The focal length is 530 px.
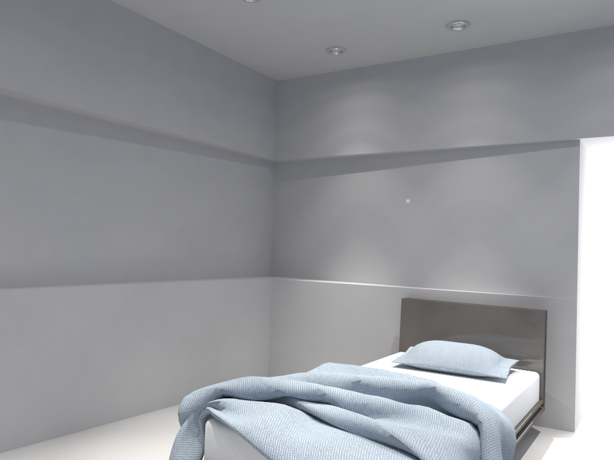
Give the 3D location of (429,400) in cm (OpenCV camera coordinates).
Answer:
(56, 78, 243)

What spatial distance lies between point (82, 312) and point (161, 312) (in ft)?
1.99

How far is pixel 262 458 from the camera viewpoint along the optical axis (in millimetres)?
2138

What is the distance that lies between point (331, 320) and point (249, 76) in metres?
2.24

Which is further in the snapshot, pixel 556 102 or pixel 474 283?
pixel 474 283

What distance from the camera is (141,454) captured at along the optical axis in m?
2.98

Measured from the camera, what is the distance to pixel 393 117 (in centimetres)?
438

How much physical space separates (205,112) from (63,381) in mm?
2203

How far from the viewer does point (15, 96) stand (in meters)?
3.04

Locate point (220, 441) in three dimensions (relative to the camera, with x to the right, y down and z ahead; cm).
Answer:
(-37, 90, 227)

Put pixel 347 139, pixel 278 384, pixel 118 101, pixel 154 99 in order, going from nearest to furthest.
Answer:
pixel 278 384 → pixel 118 101 → pixel 154 99 → pixel 347 139

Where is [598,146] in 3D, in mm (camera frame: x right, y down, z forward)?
(2127, -610, 3878)

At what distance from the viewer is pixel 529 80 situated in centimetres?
383

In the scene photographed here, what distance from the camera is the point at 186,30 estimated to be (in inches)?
154

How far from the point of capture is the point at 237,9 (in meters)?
3.52

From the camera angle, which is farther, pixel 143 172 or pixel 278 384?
pixel 143 172

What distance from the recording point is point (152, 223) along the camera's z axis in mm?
3920

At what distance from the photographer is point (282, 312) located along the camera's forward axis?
4681 mm

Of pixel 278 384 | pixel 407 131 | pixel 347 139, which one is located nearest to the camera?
pixel 278 384

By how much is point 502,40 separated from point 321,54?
54.2 inches

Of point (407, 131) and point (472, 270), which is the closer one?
point (472, 270)

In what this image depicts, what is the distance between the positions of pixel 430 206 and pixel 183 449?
269 cm

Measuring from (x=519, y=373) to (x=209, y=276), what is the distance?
96.5 inches
